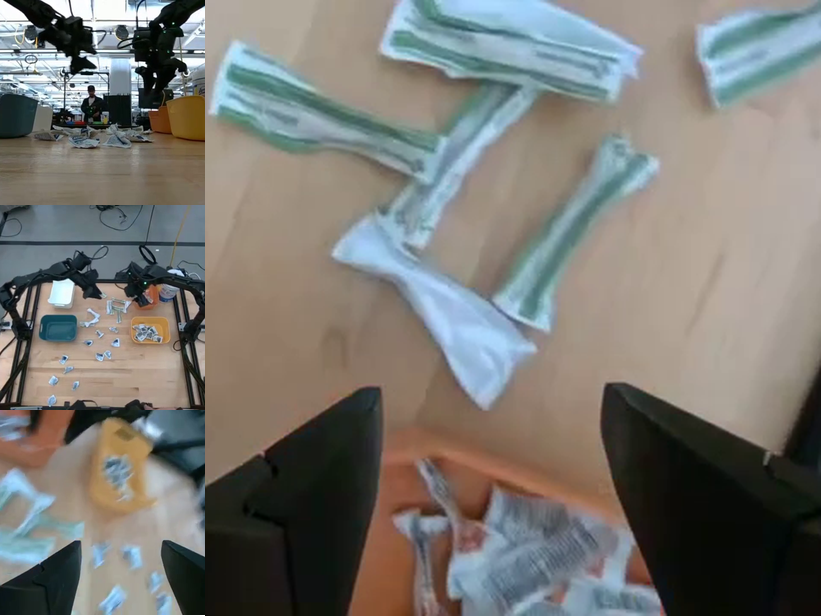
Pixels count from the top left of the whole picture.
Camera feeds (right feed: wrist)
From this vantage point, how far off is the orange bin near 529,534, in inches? 8.8 in
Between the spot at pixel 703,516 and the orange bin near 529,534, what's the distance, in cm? 16.1 cm
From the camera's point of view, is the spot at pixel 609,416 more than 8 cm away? yes
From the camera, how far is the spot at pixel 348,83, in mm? 200 mm
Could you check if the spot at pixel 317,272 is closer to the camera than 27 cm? yes
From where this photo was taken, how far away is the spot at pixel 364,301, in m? 0.208 m
